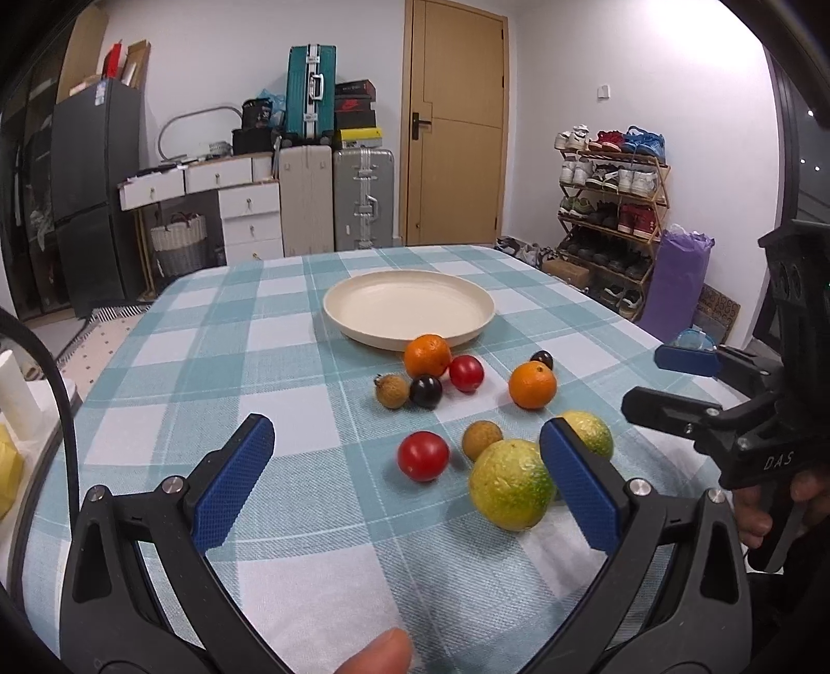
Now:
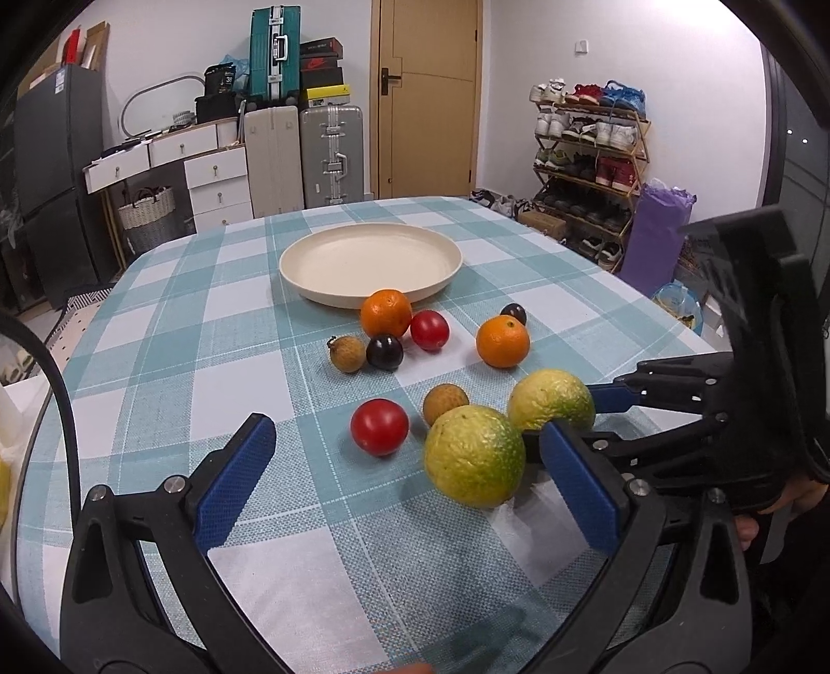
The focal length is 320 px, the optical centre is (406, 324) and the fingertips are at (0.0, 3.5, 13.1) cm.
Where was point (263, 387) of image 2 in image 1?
[309, 417]
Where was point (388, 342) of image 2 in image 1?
[429, 382]
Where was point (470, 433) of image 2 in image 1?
[514, 459]
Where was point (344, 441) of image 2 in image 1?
[388, 468]
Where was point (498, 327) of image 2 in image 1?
[529, 372]
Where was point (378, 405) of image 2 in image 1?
[423, 437]
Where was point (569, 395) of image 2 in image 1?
[593, 432]
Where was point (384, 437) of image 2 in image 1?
[427, 465]
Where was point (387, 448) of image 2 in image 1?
[430, 475]
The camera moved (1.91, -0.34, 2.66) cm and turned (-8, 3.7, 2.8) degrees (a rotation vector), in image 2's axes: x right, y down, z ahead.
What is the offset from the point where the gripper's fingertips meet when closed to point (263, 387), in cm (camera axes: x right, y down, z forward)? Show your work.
In image 1: (309, 417)
Lens distortion: too large to triangulate
Estimated depth ≈ 24.4 cm
Right of the camera ≈ -12.0 cm
Down from the camera ≈ 5.3 cm
From the fingertips = (right, down, depth) − fingertips = (-12.0, 5.3, 24.4) − (0.0, 3.5, 13.1) = (-12.0, 1.8, 11.3) cm
Between the fingers? no
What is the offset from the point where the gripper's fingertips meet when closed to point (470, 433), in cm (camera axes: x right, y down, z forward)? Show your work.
In image 1: (514, 459)
Lens distortion: too large to triangulate
Estimated depth ≈ 14.5 cm
Right of the camera ≈ 3.1 cm
Down from the camera ≈ 5.2 cm
From the fingertips = (right, down, depth) − fingertips = (3.1, 5.2, 14.5) − (0.0, 3.5, 13.1) = (3.1, 1.7, 1.4) cm
Between the fingers? no
